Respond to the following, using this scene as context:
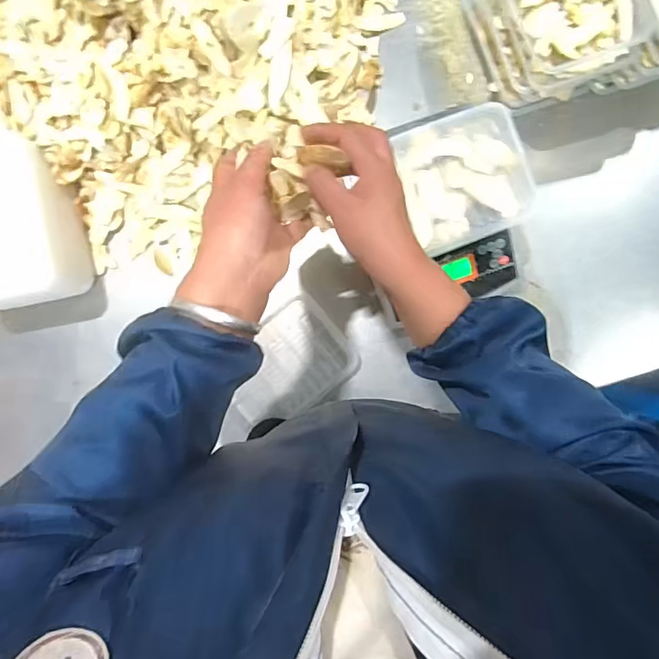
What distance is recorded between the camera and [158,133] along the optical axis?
617 millimetres

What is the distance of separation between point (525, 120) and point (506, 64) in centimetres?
10.1

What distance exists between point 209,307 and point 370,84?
45.1 centimetres

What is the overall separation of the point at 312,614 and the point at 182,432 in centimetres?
19.6

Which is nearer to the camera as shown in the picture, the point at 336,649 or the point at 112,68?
the point at 336,649

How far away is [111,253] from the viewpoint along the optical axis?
67.7 cm

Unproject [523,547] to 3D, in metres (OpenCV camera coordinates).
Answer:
(0.083, 0.093, 0.201)

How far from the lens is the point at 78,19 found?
0.556 meters

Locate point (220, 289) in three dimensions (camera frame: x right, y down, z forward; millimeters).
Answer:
(-78, -30, 362)

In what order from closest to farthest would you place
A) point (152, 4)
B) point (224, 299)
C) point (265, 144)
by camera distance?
point (224, 299) → point (265, 144) → point (152, 4)

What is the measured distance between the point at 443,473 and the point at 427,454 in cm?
2.1

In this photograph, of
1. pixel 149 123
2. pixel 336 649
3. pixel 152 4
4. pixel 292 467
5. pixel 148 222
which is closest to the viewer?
pixel 336 649

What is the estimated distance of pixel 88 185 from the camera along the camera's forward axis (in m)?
0.654

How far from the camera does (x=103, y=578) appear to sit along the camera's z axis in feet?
0.682

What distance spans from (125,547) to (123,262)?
1.748 feet

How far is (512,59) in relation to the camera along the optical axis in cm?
57.7

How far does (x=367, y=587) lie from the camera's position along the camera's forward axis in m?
0.195

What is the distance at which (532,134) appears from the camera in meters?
0.667

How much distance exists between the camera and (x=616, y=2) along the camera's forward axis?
51.5 centimetres

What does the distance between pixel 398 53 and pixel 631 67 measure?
11.93 inches

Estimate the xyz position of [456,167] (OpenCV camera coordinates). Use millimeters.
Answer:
(149, -187, 548)

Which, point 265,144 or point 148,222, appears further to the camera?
point 148,222

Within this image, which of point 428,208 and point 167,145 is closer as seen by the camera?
point 428,208
